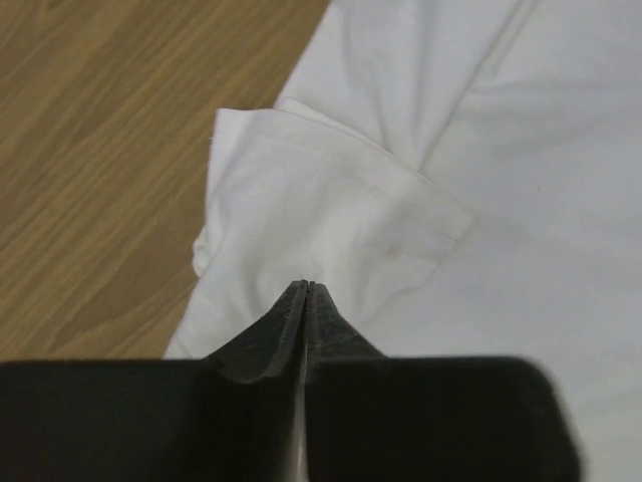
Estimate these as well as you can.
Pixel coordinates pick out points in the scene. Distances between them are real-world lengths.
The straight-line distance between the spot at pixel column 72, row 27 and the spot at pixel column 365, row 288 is 24.9 centimeters.
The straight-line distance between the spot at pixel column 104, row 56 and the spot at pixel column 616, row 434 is 37.4 centimeters.
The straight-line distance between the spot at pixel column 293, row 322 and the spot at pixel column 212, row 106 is 18.3 centimeters.
